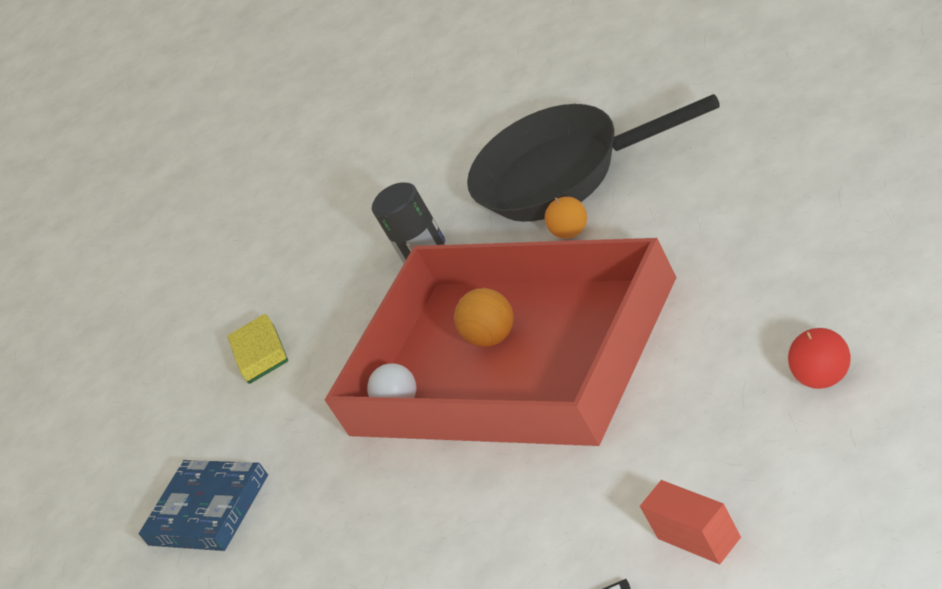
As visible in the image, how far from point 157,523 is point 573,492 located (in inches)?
24.36

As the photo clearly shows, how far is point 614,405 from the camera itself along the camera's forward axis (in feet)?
7.63

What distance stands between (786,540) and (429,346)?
70.3 centimetres

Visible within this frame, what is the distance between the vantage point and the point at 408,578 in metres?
2.27

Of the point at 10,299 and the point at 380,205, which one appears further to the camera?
the point at 10,299

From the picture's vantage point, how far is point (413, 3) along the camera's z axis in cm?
335.8

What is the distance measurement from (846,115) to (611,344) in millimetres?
533

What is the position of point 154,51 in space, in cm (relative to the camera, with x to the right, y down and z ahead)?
(-63.8, -49.0, 367.9)

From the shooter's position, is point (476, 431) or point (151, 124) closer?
point (476, 431)

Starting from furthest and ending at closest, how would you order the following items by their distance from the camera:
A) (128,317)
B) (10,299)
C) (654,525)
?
1. (10,299)
2. (128,317)
3. (654,525)

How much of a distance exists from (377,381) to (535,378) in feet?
0.71

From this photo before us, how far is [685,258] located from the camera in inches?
98.08

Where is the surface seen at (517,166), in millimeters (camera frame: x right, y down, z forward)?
(72, -198, 2820)

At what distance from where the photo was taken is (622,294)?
8.162ft

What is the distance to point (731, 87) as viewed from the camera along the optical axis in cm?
273.6

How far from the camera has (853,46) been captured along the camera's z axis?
2683 mm

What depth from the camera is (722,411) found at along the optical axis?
7.375 feet

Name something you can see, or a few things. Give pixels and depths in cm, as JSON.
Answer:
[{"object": "pan", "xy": [558, 156], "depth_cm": 279.2}, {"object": "sponge", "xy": [257, 348], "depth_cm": 271.8}]
